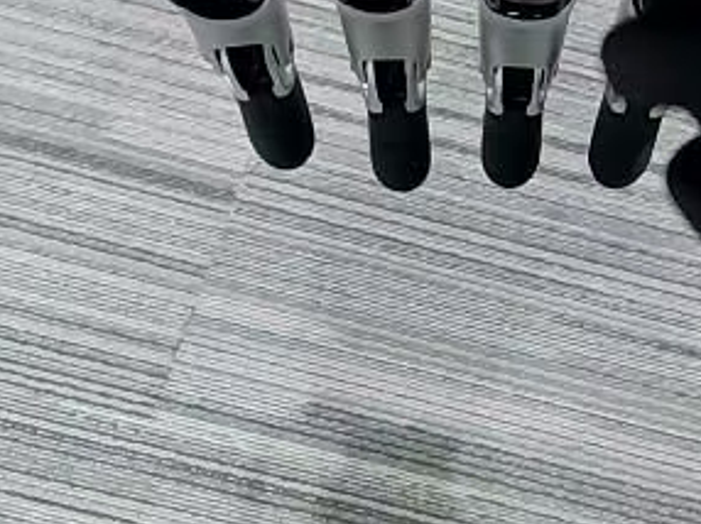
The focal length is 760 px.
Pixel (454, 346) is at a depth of 58.4 centimeters.
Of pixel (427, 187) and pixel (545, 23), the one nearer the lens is pixel (545, 23).
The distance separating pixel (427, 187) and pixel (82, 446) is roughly 32.9 centimeters.
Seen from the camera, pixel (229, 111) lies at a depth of 67.3 centimeters.
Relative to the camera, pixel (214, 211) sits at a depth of 63.6 centimeters.
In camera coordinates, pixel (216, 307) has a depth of 60.4 centimeters.
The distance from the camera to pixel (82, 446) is 56.7 centimeters.
